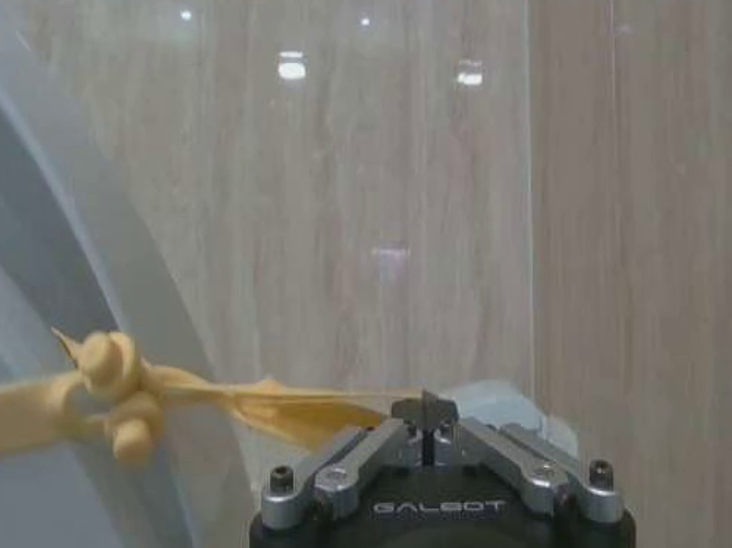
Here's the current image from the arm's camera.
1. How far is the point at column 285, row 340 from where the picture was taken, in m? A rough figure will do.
0.70 m.
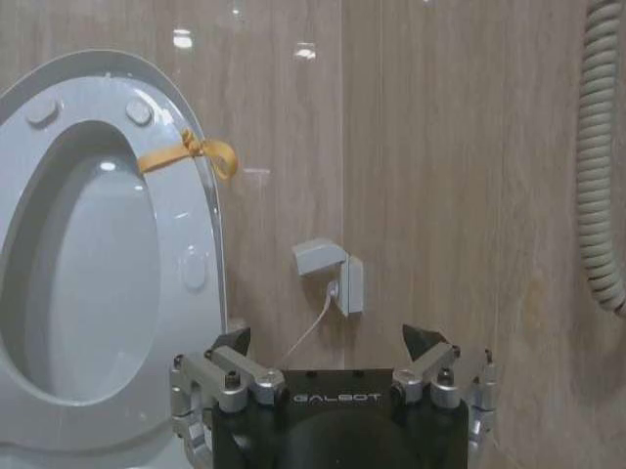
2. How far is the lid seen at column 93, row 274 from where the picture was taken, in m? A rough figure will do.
0.49 m.
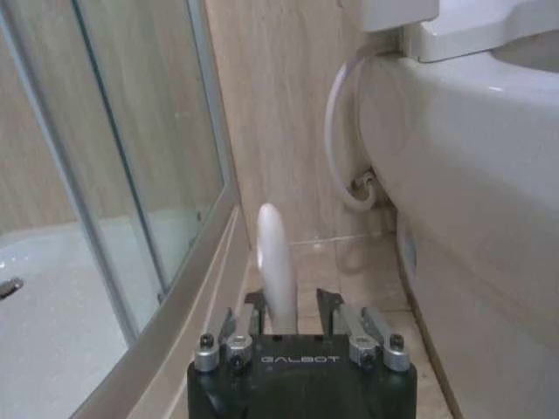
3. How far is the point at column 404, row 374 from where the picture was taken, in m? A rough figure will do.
0.11 m.
